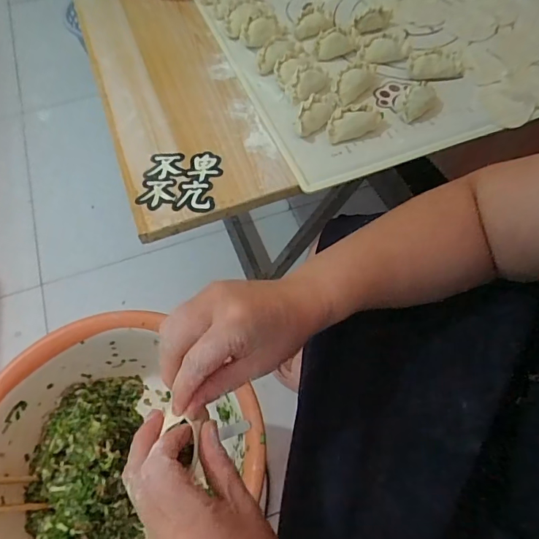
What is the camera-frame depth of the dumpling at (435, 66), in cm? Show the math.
Edge pixels: (407, 66), (462, 63)
Actual span across the line of sight ≈ 6.1 cm
Span in pixels = √((462 − 407)² + (66 − 63)²) = 55 px
Focal length ≈ 440 px
Distance = focal length × actual span / span in pixels = 440 × 6.1 / 55 = 48.8 cm
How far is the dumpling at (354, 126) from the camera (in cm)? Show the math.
Edge pixels: (326, 129), (382, 115)
Actual span across the line of sight ≈ 5.8 cm
Span in pixels = √((382 − 326)² + (129 − 115)²) = 58 px
Distance = focal length × actual span / span in pixels = 440 × 5.8 / 58 = 44.0 cm
